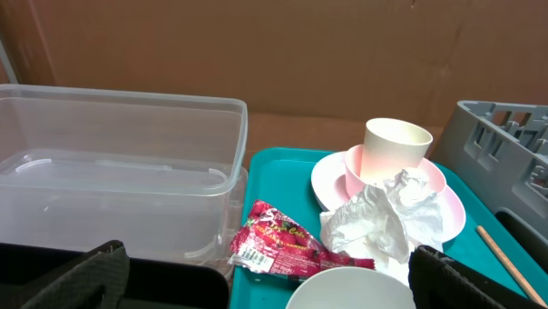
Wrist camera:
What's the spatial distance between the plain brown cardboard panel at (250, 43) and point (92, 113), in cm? 30.3 cm
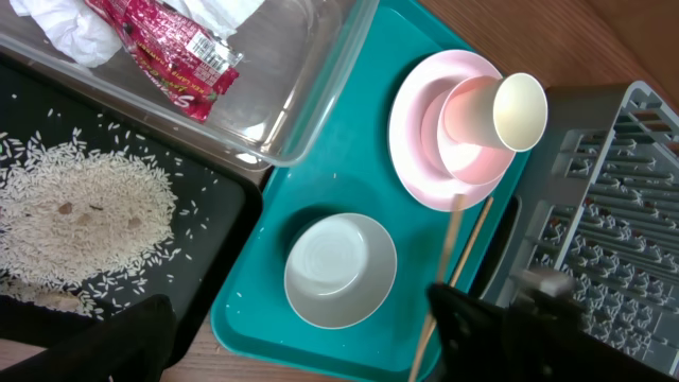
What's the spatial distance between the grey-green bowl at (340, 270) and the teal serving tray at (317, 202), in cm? 8.4 cm
